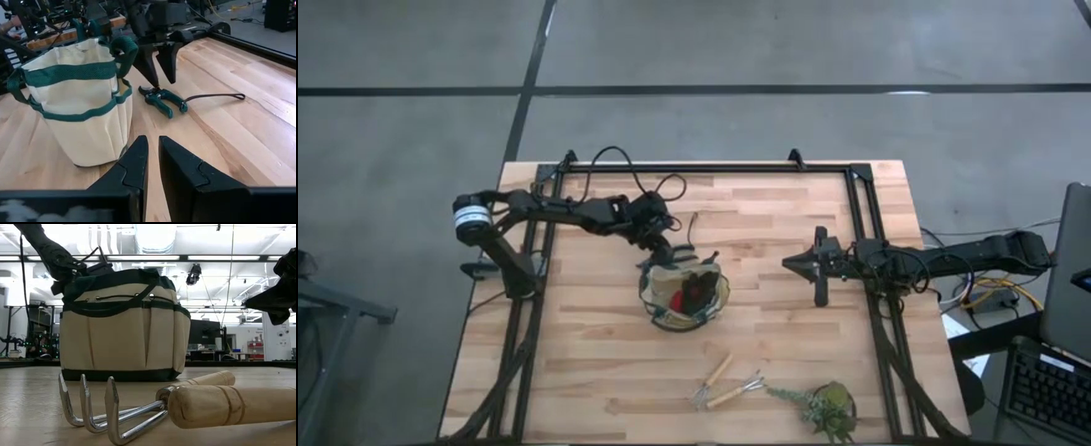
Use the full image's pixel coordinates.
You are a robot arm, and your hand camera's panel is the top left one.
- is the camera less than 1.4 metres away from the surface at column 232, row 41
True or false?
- true
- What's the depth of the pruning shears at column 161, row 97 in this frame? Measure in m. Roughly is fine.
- 0.42 metres
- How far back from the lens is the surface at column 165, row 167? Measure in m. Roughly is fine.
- 0.09 metres
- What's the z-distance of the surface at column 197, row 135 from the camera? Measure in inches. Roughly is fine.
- 13 inches
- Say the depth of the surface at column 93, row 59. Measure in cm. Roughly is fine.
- 23 centimetres
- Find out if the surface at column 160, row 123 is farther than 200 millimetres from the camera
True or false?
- true
